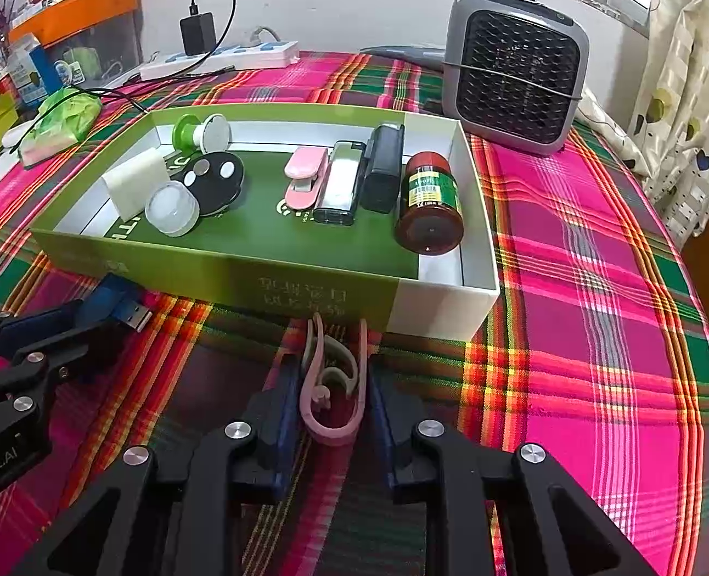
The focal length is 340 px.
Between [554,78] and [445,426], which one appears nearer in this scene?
[445,426]

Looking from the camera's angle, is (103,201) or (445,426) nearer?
(445,426)

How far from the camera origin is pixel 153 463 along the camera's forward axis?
0.200 feet

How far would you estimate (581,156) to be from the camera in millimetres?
269

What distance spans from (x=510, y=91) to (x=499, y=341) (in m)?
0.195

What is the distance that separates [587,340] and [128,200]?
264 mm

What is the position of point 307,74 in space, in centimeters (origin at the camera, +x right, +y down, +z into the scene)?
(-5.3, -26.1, 35.1)

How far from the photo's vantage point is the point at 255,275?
0.393 feet

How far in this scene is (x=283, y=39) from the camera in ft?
1.634

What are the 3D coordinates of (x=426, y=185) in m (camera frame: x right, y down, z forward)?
(0.034, -0.048, 0.151)

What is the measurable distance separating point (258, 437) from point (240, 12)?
697 mm

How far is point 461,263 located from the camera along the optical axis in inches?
6.40

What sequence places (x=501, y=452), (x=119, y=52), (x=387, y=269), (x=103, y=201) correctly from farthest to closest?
(x=119, y=52)
(x=103, y=201)
(x=387, y=269)
(x=501, y=452)

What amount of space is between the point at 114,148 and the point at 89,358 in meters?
0.165

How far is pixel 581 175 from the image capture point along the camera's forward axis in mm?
244

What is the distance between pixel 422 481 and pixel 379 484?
0.044 metres

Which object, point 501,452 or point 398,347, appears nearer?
point 501,452

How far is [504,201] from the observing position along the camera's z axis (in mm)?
201

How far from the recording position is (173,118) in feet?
0.699

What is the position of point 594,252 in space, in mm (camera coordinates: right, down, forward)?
(155, -21, 177)

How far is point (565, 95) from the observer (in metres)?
0.190

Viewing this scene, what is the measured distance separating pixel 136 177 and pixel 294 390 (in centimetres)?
15.7

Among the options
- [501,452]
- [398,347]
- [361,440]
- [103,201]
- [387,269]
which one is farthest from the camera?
[103,201]
